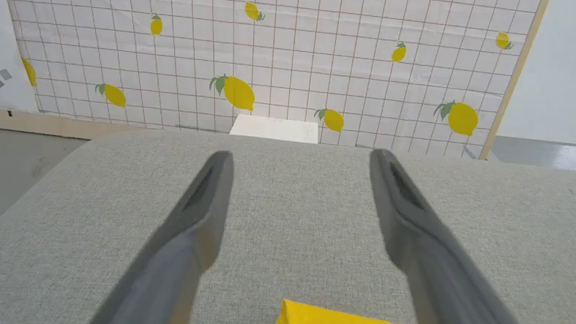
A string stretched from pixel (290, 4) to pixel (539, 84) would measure 0.806 m.
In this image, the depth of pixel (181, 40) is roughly 0.873 m.
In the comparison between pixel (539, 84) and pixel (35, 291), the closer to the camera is pixel (35, 291).
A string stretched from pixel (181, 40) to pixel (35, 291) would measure 0.743 m.
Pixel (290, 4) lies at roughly 0.807 m from the camera.
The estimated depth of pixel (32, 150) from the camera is 1.026 m.
